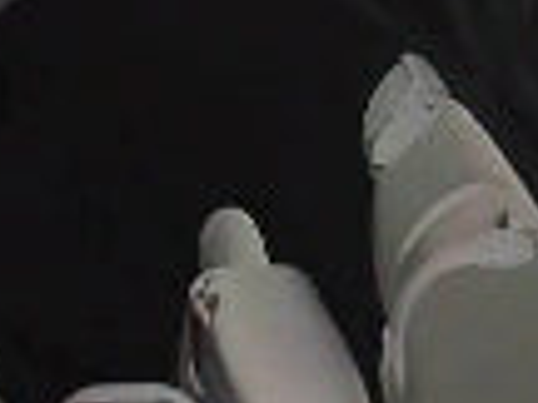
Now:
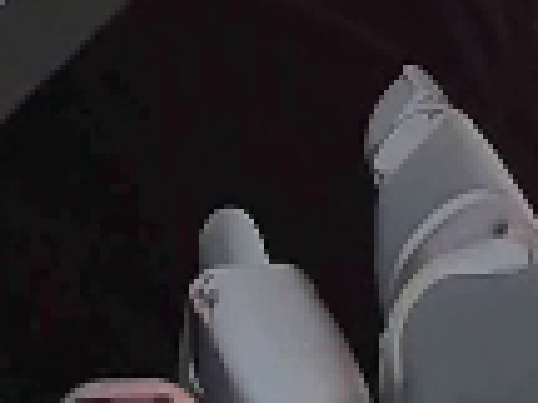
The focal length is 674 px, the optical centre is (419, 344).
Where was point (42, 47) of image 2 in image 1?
out of view
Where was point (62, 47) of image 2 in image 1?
out of view
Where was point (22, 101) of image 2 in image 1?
out of view
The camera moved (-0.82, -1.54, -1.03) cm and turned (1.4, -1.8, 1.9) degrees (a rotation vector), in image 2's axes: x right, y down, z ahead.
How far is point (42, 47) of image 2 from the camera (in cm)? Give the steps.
In image 1: out of view, so can't triangulate
Depth by eye ≈ 28.7 cm
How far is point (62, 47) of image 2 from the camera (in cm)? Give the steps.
In image 1: out of view, so can't triangulate
Depth by eye ≈ 30.5 cm
